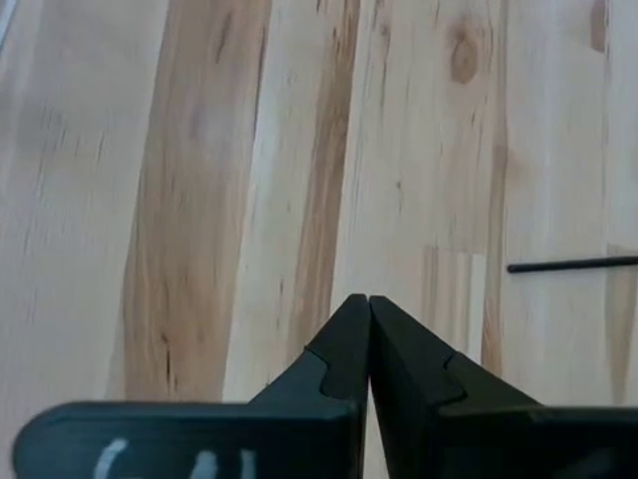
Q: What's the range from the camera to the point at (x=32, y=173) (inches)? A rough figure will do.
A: 6in, roughly.
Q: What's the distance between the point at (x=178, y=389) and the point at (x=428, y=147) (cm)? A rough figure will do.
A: Around 17cm.
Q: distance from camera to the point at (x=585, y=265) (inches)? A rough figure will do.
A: 10in.
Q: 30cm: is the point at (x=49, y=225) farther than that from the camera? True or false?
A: False
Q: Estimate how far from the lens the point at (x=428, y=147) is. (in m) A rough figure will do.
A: Around 0.22m.
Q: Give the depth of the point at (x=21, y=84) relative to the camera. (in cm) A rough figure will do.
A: Roughly 17cm from the viewpoint.
